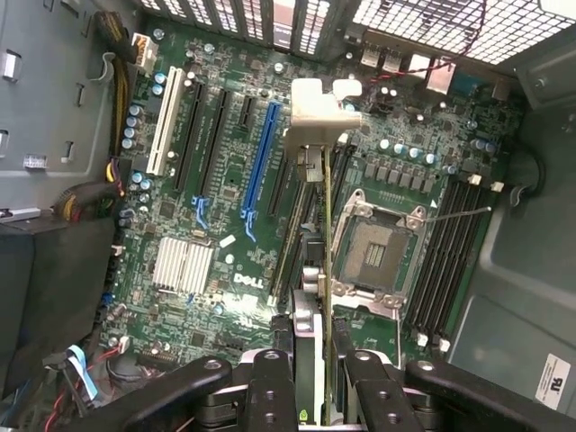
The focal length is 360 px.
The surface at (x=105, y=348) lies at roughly 0.31 metres from the camera.
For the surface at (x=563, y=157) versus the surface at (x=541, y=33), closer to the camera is the surface at (x=541, y=33).
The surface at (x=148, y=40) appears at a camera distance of 0.26 metres.
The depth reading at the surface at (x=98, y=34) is 0.23 metres.
